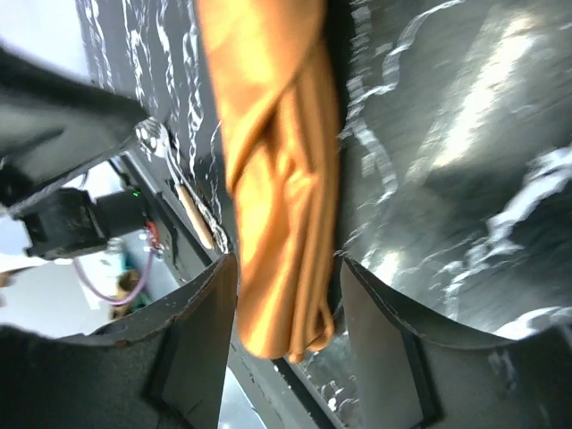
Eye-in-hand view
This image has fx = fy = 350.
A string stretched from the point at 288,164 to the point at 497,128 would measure 103 millimetres.
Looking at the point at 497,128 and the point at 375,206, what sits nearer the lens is the point at 497,128.
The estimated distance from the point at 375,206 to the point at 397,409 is 119 millimetres.
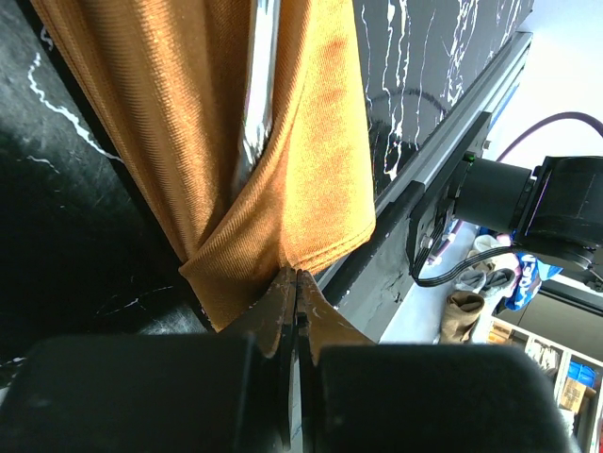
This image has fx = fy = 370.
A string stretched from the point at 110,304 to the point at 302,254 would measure 77 millimetres.
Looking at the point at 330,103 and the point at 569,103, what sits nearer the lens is the point at 330,103.
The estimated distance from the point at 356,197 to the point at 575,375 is 3893 millimetres.
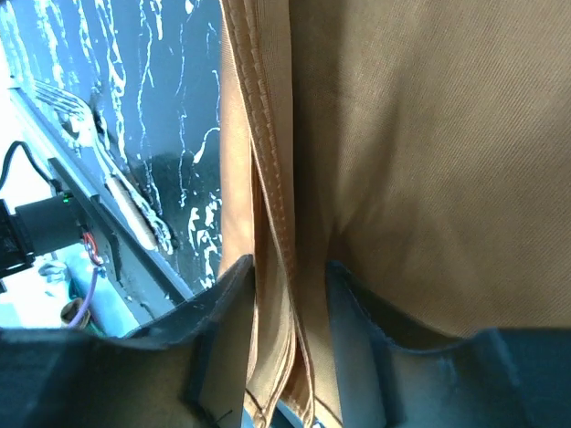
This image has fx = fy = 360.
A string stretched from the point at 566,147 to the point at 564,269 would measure 30 millimetres.
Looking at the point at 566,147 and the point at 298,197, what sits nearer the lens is the point at 566,147.
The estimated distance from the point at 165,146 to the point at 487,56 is 194 millimetres.
